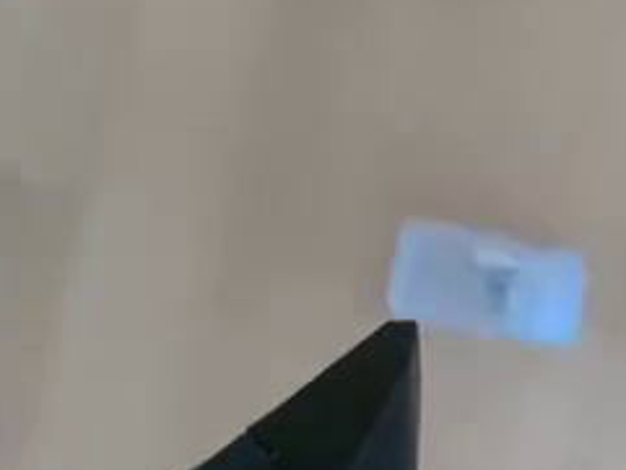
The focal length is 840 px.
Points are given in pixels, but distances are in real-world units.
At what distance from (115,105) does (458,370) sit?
5.99 inches

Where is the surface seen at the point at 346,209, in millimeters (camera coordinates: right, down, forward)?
(13, -9, 300)

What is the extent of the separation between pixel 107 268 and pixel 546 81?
0.552 feet

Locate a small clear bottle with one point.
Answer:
[484, 286]

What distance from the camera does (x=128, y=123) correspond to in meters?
0.308

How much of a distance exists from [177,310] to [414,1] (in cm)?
13.7

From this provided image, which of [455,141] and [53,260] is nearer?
[455,141]

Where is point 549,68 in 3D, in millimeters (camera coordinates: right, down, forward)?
(84, -59, 287)

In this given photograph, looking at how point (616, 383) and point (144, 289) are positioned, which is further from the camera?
point (144, 289)

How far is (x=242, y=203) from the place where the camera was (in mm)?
305

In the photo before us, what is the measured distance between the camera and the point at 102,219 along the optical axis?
31.2 centimetres

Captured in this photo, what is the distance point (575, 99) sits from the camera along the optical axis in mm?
286

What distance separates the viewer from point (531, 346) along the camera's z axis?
11.57 inches

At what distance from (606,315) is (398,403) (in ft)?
0.727

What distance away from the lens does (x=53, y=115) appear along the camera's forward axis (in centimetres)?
31.2

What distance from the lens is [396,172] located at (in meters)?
0.297

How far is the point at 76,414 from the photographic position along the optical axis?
318 millimetres

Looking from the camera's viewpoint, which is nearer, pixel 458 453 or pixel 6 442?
pixel 458 453
